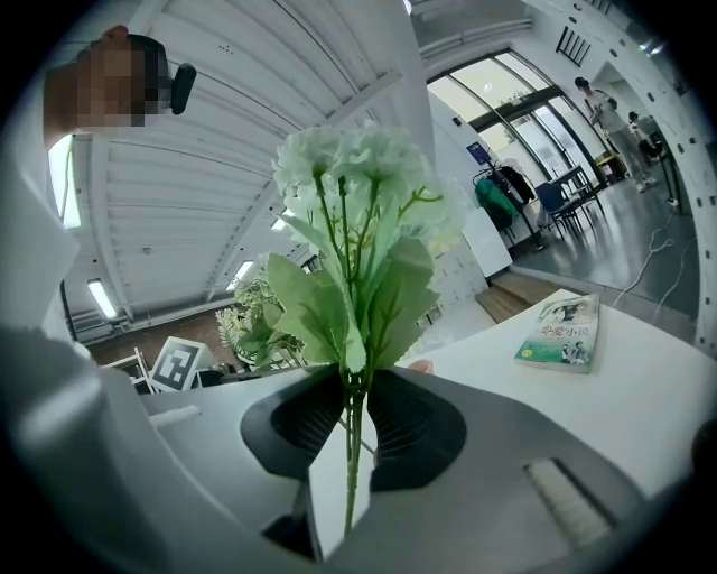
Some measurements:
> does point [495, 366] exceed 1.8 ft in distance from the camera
No.
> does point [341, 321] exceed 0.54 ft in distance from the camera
No.
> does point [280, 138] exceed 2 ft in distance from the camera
Yes.
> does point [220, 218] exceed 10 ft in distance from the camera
No.
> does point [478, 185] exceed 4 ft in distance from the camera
Yes.
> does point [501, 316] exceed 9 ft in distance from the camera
No.
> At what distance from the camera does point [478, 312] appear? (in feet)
6.9 ft.
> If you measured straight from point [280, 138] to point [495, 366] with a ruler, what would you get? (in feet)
8.0 ft.
